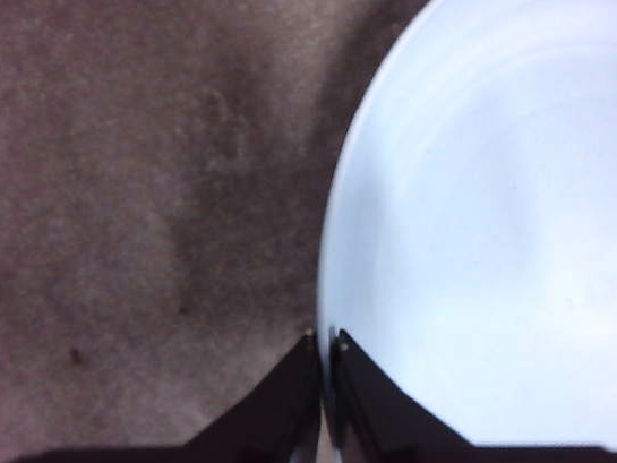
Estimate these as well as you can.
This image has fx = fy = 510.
(1) How far is point (504,206) from where the picture was taken, in centimeters?
Solution: 14.4
(2) Checking: how far is point (271,68) from the plate near (512,243), in centimeters?
Solution: 8.4
(3) Does the plate near (512,243) fall at a range of less than 8 cm from the camera?
Solution: No.
(4) Find the depth of point (163,285). Report lengths in centimeters.
Solution: 13.8
(5) Using depth, how far is point (330,70) from point (616,128), in centimeters?
Solution: 8.4
